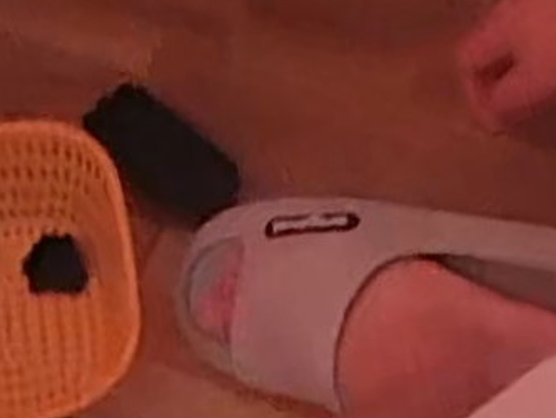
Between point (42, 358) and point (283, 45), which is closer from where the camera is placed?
point (42, 358)

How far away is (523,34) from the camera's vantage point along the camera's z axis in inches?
22.34

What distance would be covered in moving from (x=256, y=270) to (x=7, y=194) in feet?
0.575

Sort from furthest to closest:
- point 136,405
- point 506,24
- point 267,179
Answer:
point 267,179 > point 136,405 > point 506,24

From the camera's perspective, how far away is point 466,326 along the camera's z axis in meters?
0.571

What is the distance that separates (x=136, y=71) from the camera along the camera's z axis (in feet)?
2.507

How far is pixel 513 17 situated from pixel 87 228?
0.971ft

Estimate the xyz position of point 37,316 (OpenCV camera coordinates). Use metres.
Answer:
(-0.149, 0.067, 0.696)

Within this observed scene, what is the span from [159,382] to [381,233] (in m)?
0.172

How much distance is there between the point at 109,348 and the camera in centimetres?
68.7

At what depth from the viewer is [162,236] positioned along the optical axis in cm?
72.5

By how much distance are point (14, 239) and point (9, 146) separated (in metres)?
0.064

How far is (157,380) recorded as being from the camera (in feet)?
2.222

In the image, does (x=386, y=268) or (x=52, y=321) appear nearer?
(x=386, y=268)

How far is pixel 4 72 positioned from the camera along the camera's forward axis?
2.573 ft

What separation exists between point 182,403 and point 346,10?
0.300 meters

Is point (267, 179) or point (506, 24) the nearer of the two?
point (506, 24)

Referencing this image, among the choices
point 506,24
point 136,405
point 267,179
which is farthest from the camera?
point 267,179

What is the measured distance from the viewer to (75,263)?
705 mm

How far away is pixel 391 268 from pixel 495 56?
123 millimetres

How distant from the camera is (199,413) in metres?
0.671

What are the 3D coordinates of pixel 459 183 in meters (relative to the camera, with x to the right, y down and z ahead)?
(0.119, -0.017, 0.730)

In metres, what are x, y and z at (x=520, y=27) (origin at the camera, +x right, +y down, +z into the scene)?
(0.122, -0.091, 0.567)
